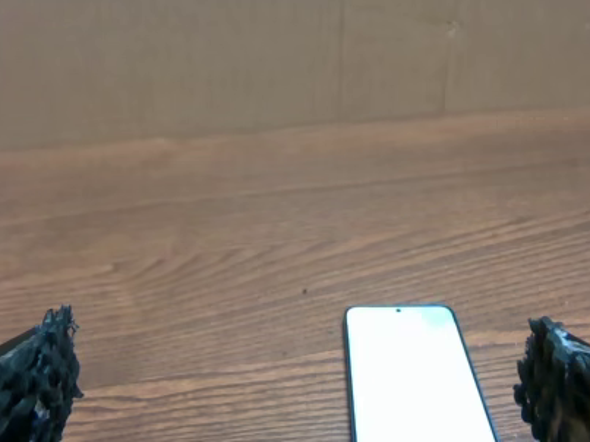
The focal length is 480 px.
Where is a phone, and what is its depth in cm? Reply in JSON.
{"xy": [416, 398], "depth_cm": 27.1}
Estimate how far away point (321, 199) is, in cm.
47.4
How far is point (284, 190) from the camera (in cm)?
49.0
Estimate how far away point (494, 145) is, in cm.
57.5
